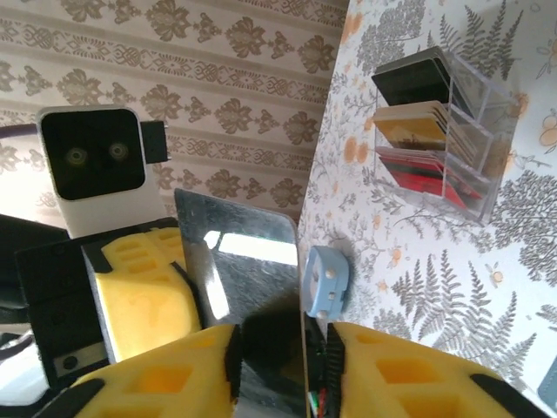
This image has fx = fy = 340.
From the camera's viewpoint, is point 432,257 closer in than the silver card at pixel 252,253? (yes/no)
No.
